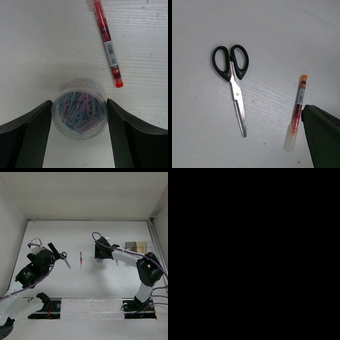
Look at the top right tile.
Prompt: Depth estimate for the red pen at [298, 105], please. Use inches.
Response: 17.9 in

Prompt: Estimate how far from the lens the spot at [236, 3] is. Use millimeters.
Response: 458 mm

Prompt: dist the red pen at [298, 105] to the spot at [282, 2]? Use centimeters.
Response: 20.3 cm

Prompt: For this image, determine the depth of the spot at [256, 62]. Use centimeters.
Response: 44.6 cm

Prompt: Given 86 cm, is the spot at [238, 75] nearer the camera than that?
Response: yes

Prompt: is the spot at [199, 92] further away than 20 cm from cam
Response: yes

